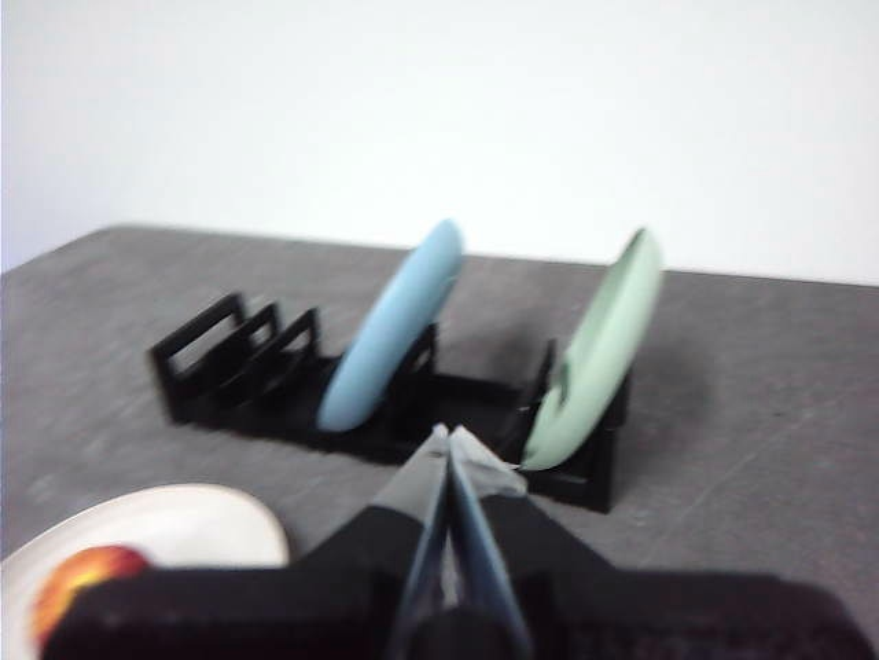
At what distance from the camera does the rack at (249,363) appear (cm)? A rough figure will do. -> 52 centimeters
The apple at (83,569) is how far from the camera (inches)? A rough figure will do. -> 14 inches
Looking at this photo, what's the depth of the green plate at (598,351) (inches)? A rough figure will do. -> 15 inches
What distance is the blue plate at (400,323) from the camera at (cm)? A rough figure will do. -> 42 centimeters
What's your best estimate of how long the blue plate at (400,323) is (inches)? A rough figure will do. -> 7 inches
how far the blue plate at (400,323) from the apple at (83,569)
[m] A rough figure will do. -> 0.23 meters
